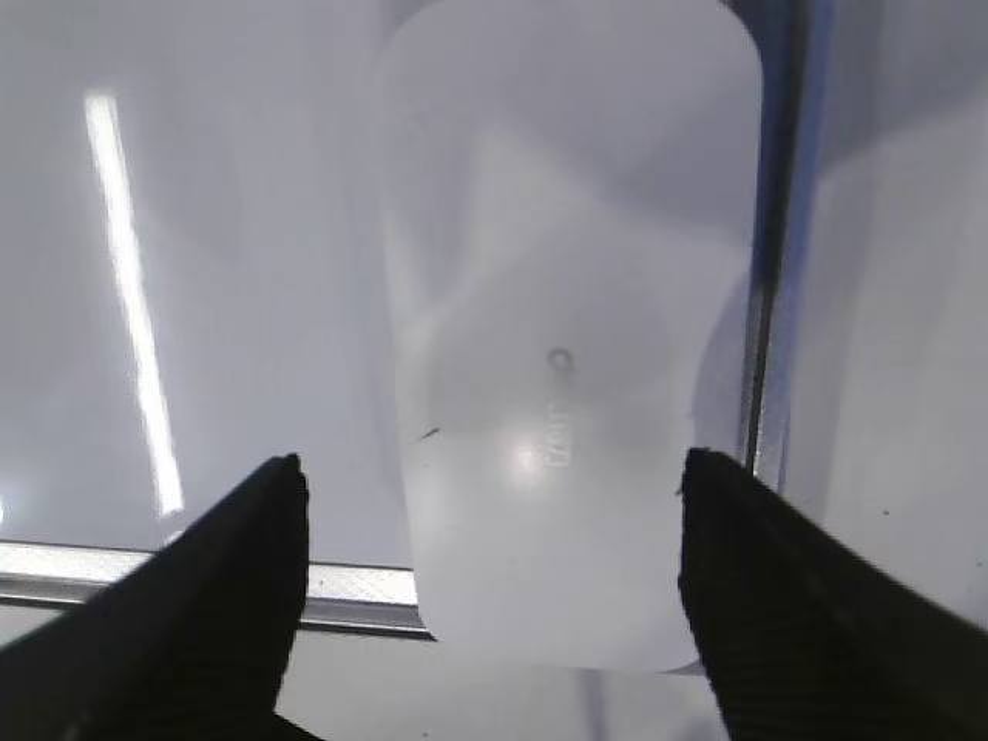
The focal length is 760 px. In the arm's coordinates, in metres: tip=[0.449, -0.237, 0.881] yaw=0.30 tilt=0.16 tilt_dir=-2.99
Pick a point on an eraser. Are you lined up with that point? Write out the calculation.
Eraser: pixel (564, 341)
Where the gripper would land: (506, 432)
Gap right in the picture ≈ 0.010 m
Gap up in the picture ≈ 0.018 m
Picture right, in the arm's axes = (cos(yaw), sin(yaw)) = (cos(0.30), sin(0.30)) = (0.955, 0.296)
Picture up, in the arm's axes = (-sin(yaw), cos(yaw)) = (-0.296, 0.955)
Move = gap right × picture right + gap up × picture up = 0.010 × (0.955, 0.296) + 0.018 × (-0.296, 0.955) = (0.004, 0.020) m
New position = tip + move = (0.449, -0.237) + (0.004, 0.020) = (0.453, -0.217) m
Length of the move = √(0.004² + 0.020²) = 0.02040 m
Lined up (within 0.02 m)? 0.02040 ≥ 0.02, so no
